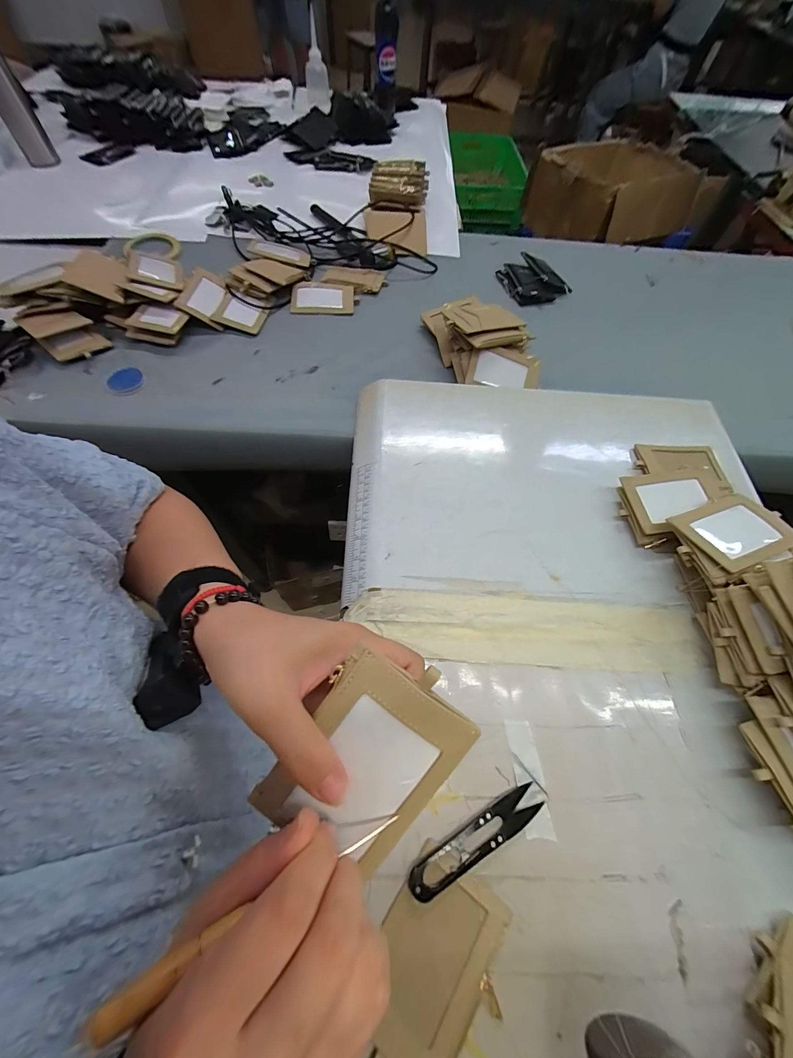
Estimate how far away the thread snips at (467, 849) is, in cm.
28.5
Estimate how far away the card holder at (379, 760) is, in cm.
18.1
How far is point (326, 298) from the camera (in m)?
0.642
